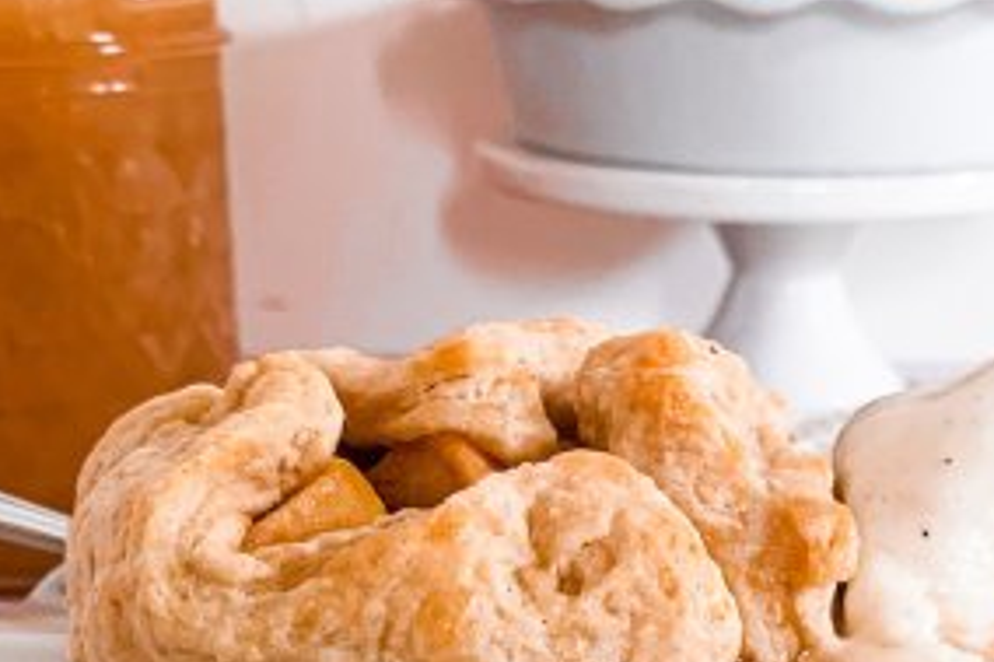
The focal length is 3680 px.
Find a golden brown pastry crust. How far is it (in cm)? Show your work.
Position in the image: (477, 572)
Edge pixels: (71, 579), (848, 537)
Apparent size = sqrt((848 - 71)^2 + (579 - 537)^2) = 778 px
True size ≈ 8.9 cm
Depth = focal length * true size / apparent size = 3680 * 8.9 / 778 = 42.1 cm
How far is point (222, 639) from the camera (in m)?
0.414
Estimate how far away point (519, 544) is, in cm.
42.0
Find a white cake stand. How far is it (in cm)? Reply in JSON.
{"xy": [789, 250], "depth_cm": 67.9}
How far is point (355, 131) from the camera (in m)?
0.771
